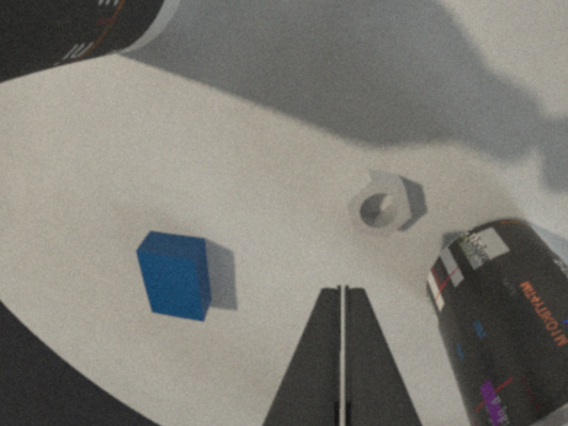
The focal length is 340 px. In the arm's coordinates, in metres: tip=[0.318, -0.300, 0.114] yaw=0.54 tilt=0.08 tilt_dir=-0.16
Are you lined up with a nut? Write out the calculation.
Nut: pixel (385, 217)
Going straight down, the gripper lands at: (334, 194)
Gap right in the picture ≈ 0.023 m
Gap up in the picture ≈ -0.009 m
Picture right, in the arm's axes = (cos(yaw), sin(yaw)) = (cos(0.54), sin(0.54)) = (0.858, 0.514)
Picture up, in the arm's axes = (-sin(yaw), cos(yaw)) = (-0.514, 0.858)
Move = gap right * picture right + gap up * picture up = 0.023 * (0.858, 0.514) + (-0.009) * (-0.514, 0.858) = (0.024, 0.004) m
New position = tip + move = (0.318, -0.300) + (0.024, 0.004) = (0.342, -0.296) m
Distance to move = sqrt(0.024^2 + 0.004^2) = 0.024 m
Lined up (within 0.02 m)? 0.024 >= 0.02, so no
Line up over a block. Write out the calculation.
Block: pixel (175, 275)
Going straight down, the gripper lands at: (334, 194)
Gap right in the picture ≈ -0.078 m
Gap up in the picture ≈ -0.033 m
Picture right, in the arm's axes = (cos(yaw), sin(yaw)) = (cos(0.54), sin(0.54)) = (0.858, 0.514)
Picture up, in the arm's axes = (-sin(yaw), cos(yaw)) = (-0.514, 0.858)
Move = gap right * picture right + gap up * picture up = -0.078 * (0.858, 0.514) + (-0.033) * (-0.514, 0.858) = (-0.050, -0.068) m
New position = tip + move = (0.318, -0.300) + (-0.050, -0.068) = (0.268, -0.368) m
Distance to move = sqrt((-0.050)^2 + (-0.068)^2) = 0.084 m
Lined up to begin with (within 0.02 m)? 0.084 >= 0.02, so no
